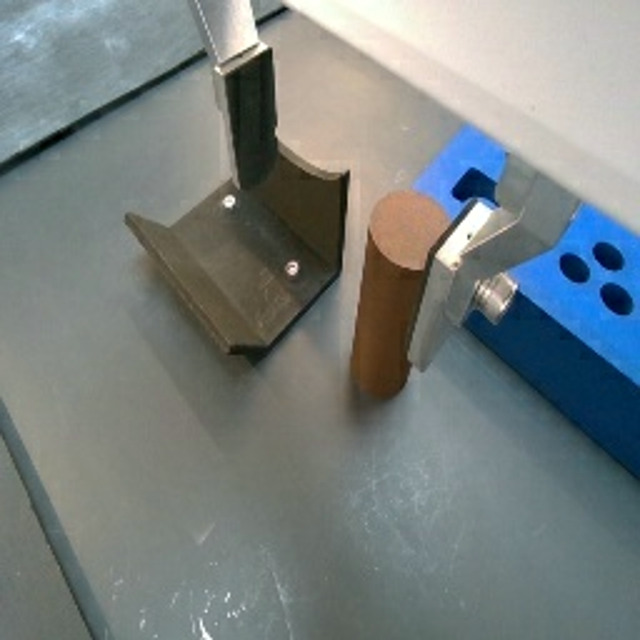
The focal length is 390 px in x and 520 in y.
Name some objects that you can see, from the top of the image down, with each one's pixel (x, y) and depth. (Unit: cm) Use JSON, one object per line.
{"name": "brown cylinder", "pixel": [403, 226], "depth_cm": 18.6}
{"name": "black metal bracket", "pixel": [248, 263], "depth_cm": 29.6}
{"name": "blue block with holes", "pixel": [571, 328], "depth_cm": 22.2}

